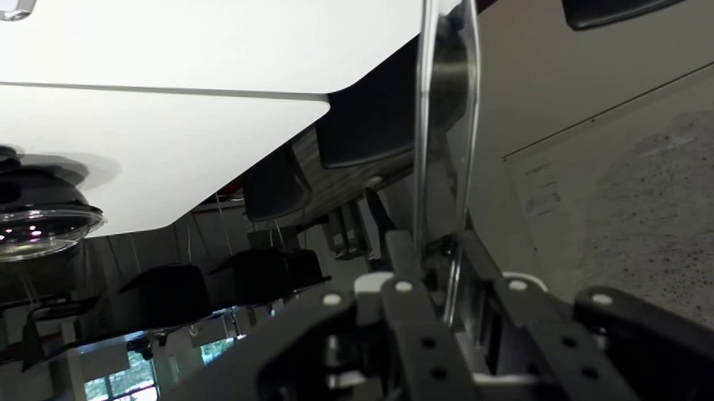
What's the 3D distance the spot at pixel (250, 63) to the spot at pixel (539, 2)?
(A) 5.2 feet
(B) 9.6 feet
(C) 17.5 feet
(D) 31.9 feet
A
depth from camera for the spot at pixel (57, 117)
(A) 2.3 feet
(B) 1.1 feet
A
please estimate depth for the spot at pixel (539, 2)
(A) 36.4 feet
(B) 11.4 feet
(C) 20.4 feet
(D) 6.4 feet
D
